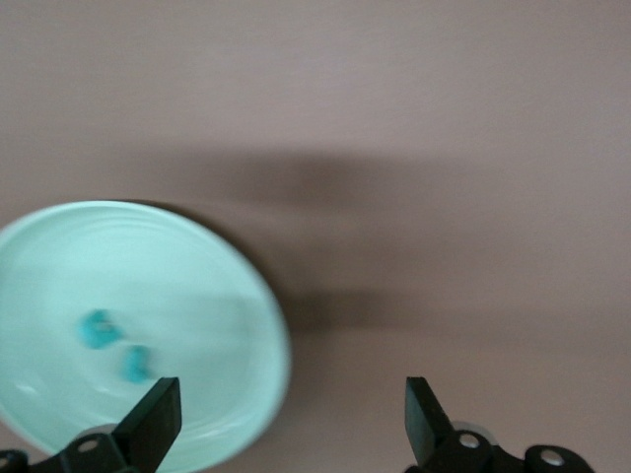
<question>How far back from the lens is the surface at 335,362? I need it in cm. Spell it out.</question>
<answer>Twenty-seven centimetres</answer>
<question>How far back from the lens is the surface at 574,125? I need it in cm. Spell it out.</question>
<answer>Twenty-two centimetres</answer>
<question>How far back from the lens is the surface at 174,381? I need it in cm. Spell it out.</question>
<answer>Fourteen centimetres</answer>
<question>How far back from the lens is the surface at 478,68? I need it in cm. Spell it out.</question>
<answer>Twenty-one centimetres</answer>
<question>How far back from the lens is the surface at 290,354? I need it in cm. Spell it out.</question>
<answer>Twenty-seven centimetres</answer>
<question>How far back from the lens is the surface at 1,272? I need it in cm. Spell it out.</question>
<answer>Twenty-three centimetres</answer>
<question>From the viewpoint of this shot, is the surface at 483,147 under 10 centimetres away? Answer yes or no.</question>
<answer>No</answer>
<question>Please give distance of the surface at 1,272 from the surface at 483,147. I need it in cm. Spell it out.</question>
<answer>Thirty centimetres</answer>
